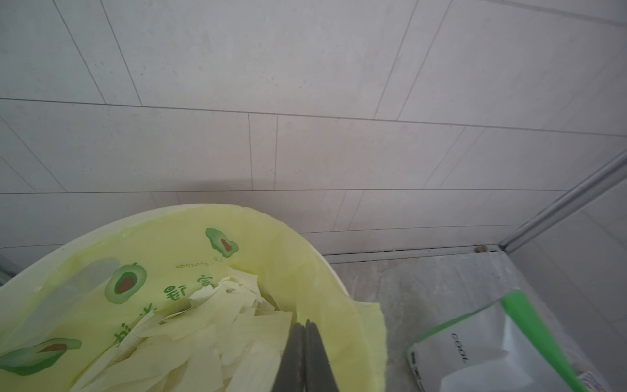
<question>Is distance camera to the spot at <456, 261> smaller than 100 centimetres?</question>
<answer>yes</answer>
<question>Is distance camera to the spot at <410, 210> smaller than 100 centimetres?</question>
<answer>yes</answer>
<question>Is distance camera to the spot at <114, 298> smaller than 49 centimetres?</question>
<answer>yes</answer>
